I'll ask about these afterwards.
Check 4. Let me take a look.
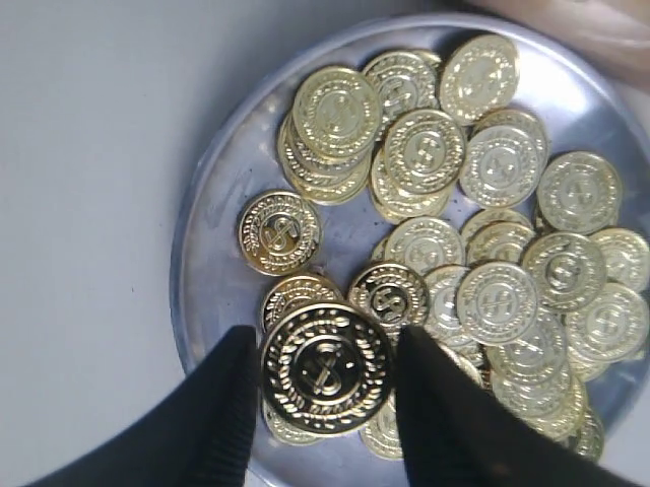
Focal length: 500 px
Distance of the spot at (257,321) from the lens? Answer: 7.8 inches
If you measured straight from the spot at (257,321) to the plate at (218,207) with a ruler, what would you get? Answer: 1.9 inches
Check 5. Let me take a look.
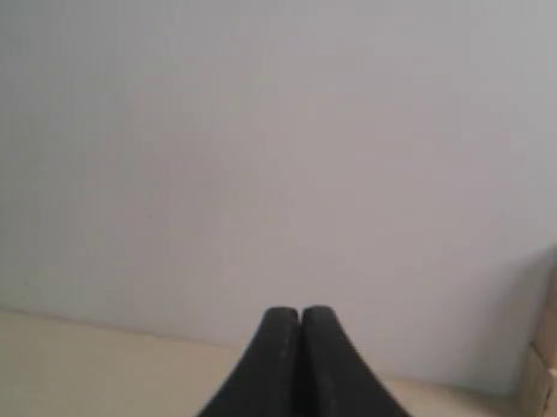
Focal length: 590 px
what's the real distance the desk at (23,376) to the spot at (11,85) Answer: 13.5 inches
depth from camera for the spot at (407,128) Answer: 26.8 inches
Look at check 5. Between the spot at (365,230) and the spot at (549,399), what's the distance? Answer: 11.0 inches
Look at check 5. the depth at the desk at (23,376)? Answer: 26.6 inches
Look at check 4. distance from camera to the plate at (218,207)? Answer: 7.4 inches
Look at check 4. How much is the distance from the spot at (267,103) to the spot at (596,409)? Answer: 7.2 inches
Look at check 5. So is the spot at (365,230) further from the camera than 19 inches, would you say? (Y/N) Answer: Y
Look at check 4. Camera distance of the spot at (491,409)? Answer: 3.2 inches
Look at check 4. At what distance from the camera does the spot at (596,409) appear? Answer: 8.3 inches
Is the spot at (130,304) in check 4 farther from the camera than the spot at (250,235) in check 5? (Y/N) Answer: N
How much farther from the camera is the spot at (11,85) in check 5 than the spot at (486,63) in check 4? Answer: 21.4 inches
